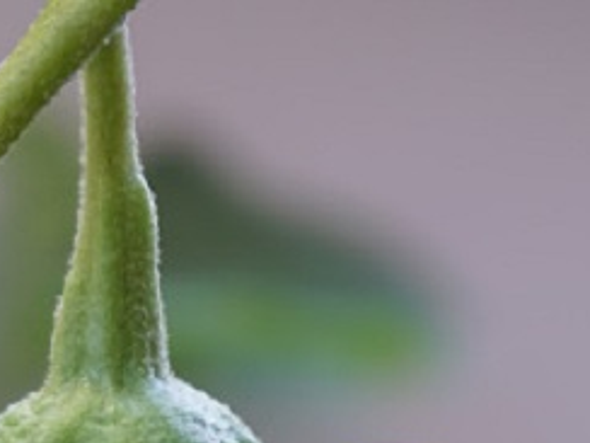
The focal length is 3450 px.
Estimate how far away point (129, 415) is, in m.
0.312
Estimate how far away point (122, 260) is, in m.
0.320
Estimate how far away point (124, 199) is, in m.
0.319
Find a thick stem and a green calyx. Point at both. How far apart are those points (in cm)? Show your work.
Thick stem: pixel (112, 245), depth ≈ 32.0 cm
Green calyx: pixel (112, 420), depth ≈ 31.2 cm
Offset in the image plane ≈ 1.6 cm
Depth offset = 32.0 − 31.2 = 0.8 cm
Straight-line distance = √(offset in the image plane² + depth offset²) = √(1.6² + 0.8²) = 1.8 cm
